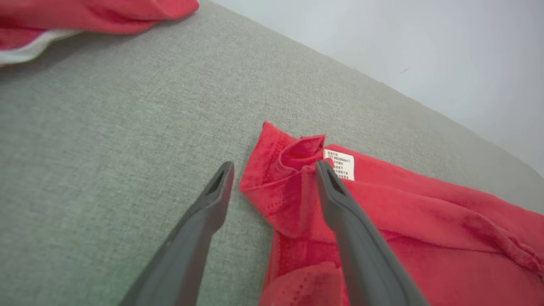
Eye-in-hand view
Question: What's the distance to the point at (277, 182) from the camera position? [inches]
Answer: approx. 4.2 inches

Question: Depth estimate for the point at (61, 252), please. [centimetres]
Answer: approx. 8.0 centimetres

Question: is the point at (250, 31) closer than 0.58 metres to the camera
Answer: yes

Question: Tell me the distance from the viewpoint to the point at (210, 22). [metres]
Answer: approx. 0.226 metres

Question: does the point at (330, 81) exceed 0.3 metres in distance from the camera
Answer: no

